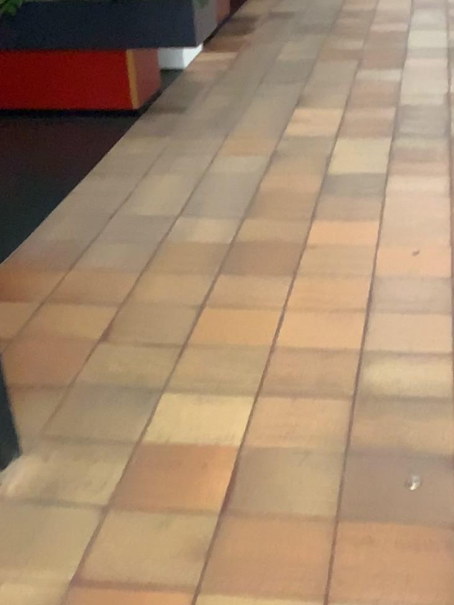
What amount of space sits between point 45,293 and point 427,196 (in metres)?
1.54

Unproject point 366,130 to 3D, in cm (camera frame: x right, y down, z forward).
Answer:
(65, -79, 462)

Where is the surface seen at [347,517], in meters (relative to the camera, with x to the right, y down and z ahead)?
(0.26, 0.46, 2.08)

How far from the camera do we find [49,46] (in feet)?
15.7

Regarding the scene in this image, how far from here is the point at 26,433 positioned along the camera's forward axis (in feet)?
8.02

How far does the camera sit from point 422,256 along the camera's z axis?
130 inches

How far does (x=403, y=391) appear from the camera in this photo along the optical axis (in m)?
2.53

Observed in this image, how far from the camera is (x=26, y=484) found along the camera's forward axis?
88.8 inches

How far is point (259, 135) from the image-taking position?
183 inches

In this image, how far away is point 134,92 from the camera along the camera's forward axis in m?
5.00

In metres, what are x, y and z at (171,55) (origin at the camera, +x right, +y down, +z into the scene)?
(-0.27, -1.20, 4.94)

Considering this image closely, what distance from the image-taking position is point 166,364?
2.74 meters

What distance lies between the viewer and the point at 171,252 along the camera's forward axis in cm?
347
